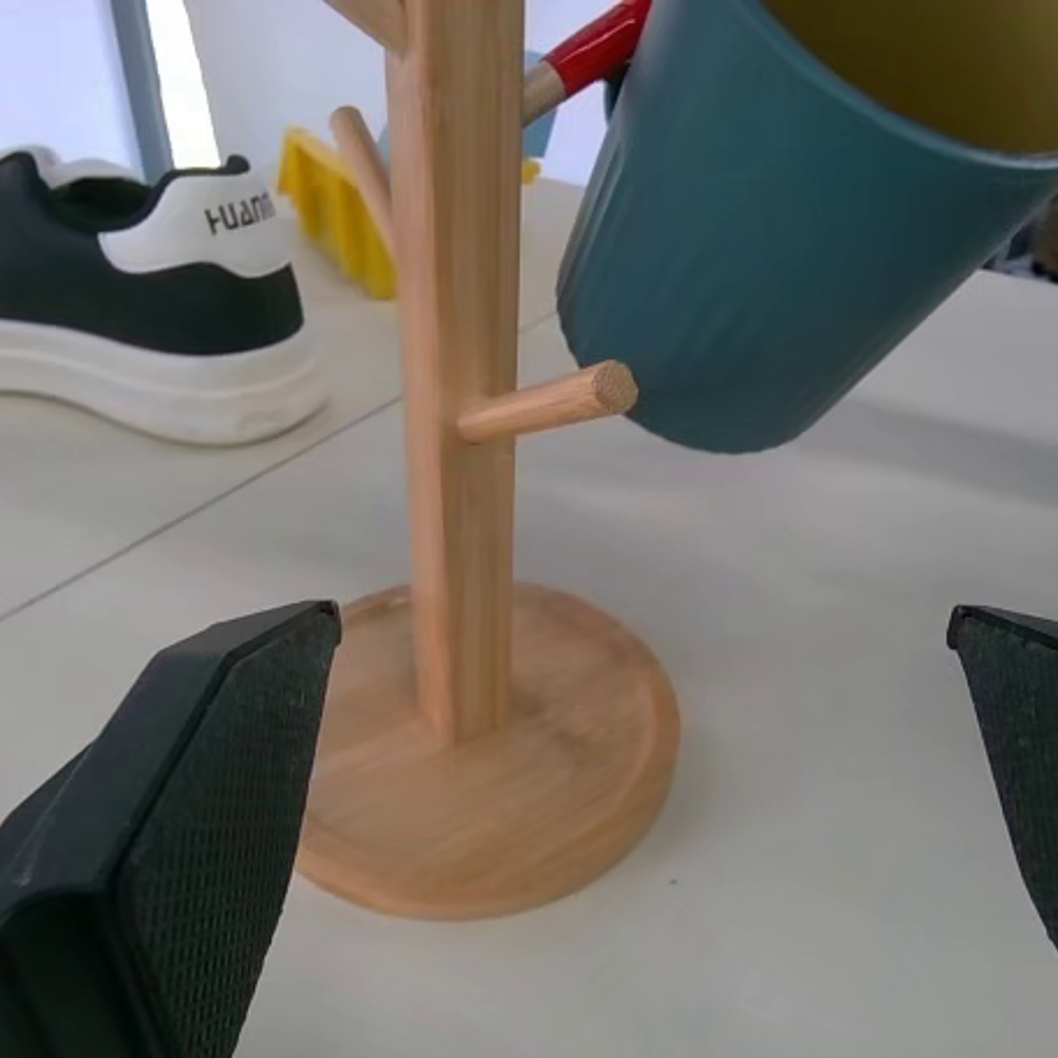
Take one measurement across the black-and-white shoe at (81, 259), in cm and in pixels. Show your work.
True size ≈ 10.2 cm
Opposite edges: (75, 404), (86, 160)
Size in pixels = √((86 - 75)² + (404 - 160)²) = 244 px
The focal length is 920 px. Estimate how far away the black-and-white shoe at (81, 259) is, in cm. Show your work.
Distance from the camera = focal length × true size / size in pixels = 920 × 10.2 / 244 = 38.5 cm
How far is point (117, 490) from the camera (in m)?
0.366
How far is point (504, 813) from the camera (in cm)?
23.8
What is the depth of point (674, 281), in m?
0.171
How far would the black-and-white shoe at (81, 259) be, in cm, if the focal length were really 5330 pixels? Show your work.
Distance from the camera = focal length × true size / size in pixels = 5330 × 10.2 / 244 = 222.8 cm
